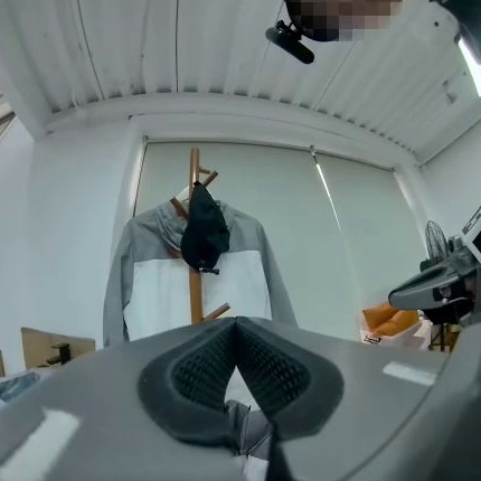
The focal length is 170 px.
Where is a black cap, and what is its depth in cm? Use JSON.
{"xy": [205, 235], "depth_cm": 42.9}
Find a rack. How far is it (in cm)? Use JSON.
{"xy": [195, 298], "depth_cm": 42.6}
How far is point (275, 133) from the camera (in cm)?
157.8
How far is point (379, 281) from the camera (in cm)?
132.8
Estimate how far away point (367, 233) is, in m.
1.50
